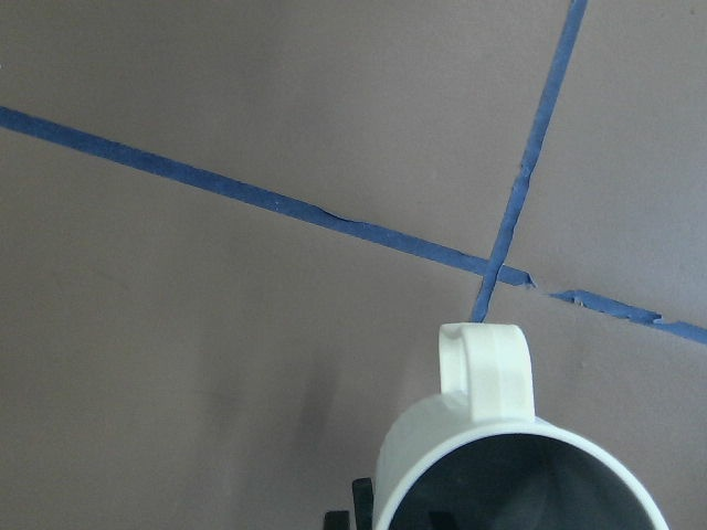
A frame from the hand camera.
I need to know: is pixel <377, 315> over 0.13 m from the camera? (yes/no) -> yes
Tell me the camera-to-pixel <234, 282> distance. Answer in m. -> 0.285 m
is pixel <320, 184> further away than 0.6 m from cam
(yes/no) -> no
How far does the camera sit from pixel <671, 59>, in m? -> 0.312 m
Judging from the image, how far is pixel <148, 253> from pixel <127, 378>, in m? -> 0.071 m
